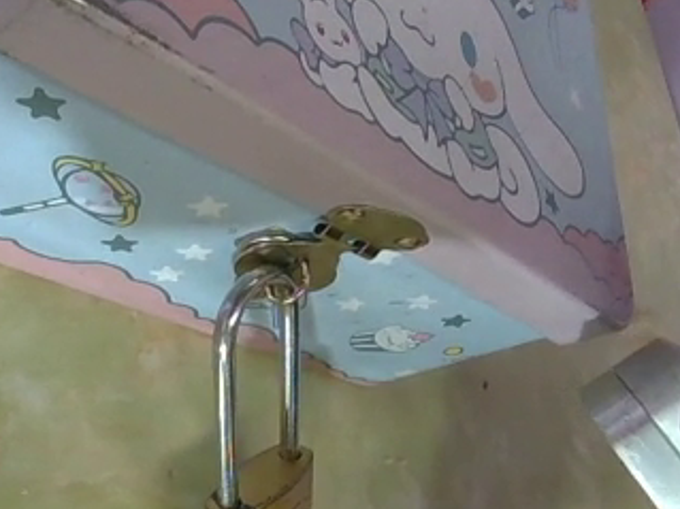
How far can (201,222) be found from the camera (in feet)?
0.484

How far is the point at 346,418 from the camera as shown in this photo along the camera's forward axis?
0.229m

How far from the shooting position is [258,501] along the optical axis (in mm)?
164

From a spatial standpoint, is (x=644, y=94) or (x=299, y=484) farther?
(x=644, y=94)

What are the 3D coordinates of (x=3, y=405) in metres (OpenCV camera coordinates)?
(-0.064, 0.028, 0.151)

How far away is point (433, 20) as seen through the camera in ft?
0.554

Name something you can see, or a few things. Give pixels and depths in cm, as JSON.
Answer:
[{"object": "cartoon tin", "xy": [3, 143], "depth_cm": 12.1}]

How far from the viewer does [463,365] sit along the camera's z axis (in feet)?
0.938

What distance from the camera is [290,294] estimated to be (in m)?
0.160

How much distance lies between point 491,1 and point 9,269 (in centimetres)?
11.9

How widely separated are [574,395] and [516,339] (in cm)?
15.4

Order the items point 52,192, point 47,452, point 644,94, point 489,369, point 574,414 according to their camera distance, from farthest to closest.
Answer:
point 644,94 → point 574,414 → point 489,369 → point 47,452 → point 52,192

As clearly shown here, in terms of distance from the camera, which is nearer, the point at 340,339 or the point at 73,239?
the point at 73,239

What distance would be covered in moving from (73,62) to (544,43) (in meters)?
0.137

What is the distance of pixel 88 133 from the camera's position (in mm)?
120

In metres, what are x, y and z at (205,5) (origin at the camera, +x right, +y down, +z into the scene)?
(-0.018, -0.033, 0.115)

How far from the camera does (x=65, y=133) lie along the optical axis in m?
0.120

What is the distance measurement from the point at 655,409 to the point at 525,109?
71 mm
